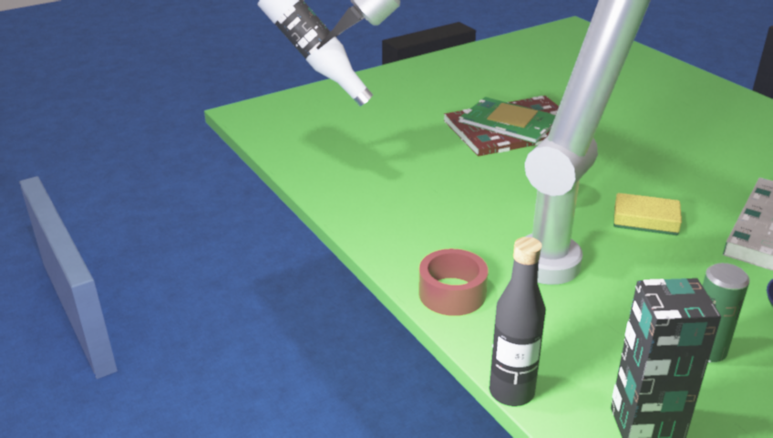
The sponge near (647,214) is how far from point (35,207)? Answer in feet. -> 6 feet
Which is farther away in this picture, the bottle near (519,329) or the sponge near (647,214)? -> The sponge
Tell me how far into the scene point (668,286) sits, measured from the camera. Answer in feet. -> 3 feet
